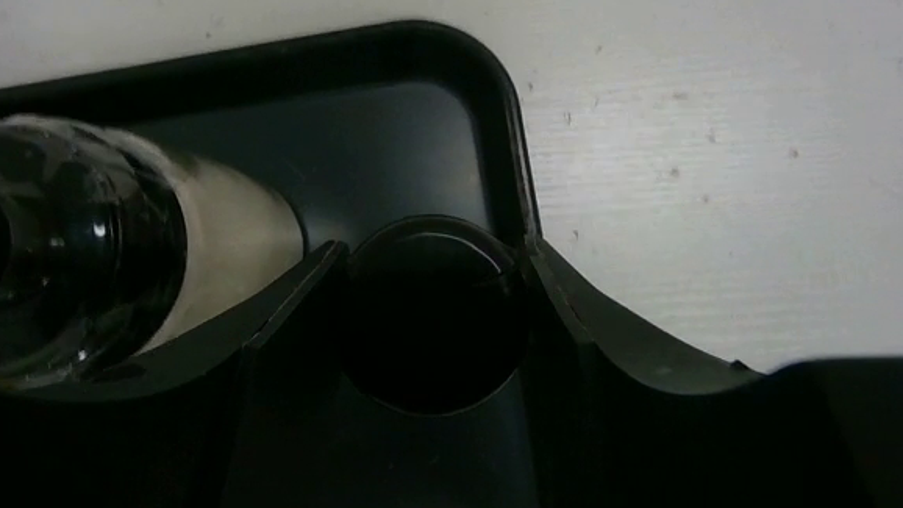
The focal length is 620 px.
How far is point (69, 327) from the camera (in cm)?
12.0
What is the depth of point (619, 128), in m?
0.232
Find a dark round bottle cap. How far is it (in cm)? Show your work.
Pixel: (430, 318)
Opposite edges: (433, 214), (433, 414)
Span in the image = 414 - 214 = 200 px
Actual span: about 4.0 cm
Distance from the camera = focal length * actual span / span in the image = 620 * 4.0 / 200 = 12.4 cm
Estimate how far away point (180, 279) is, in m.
0.142
